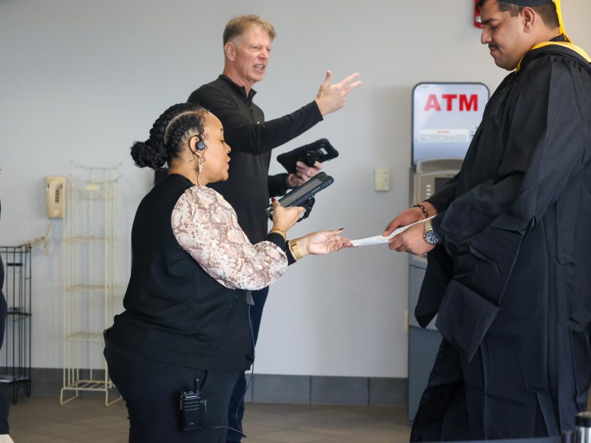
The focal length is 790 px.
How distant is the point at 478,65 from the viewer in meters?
4.68

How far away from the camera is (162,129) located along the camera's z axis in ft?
7.87

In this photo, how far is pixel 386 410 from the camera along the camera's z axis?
478cm

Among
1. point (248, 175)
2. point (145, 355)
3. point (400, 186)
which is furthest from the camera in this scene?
point (400, 186)

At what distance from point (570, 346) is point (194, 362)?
106cm

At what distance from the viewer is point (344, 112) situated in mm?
4752

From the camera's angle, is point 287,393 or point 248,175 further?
point 287,393

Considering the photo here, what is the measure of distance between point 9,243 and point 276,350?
1.84 metres

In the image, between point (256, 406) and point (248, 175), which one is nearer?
point (248, 175)

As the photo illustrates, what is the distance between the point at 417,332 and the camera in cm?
436

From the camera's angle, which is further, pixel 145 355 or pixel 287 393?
pixel 287 393

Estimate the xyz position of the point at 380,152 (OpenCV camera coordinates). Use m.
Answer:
(0.51, -0.41, 4.75)

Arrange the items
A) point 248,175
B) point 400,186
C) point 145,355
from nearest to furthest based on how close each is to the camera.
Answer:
point 145,355
point 248,175
point 400,186

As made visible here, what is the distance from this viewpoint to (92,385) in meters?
4.98

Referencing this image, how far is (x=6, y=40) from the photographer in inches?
194

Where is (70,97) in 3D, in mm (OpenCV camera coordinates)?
(-1412, -777, 4941)

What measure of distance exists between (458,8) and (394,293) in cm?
173

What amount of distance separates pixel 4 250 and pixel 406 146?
8.56ft

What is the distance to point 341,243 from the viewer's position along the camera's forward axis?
8.34 ft

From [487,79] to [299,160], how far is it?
1833mm

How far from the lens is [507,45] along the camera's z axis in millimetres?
2437

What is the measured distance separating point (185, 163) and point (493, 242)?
93cm

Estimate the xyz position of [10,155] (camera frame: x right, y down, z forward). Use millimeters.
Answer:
(-1805, -416, 4985)
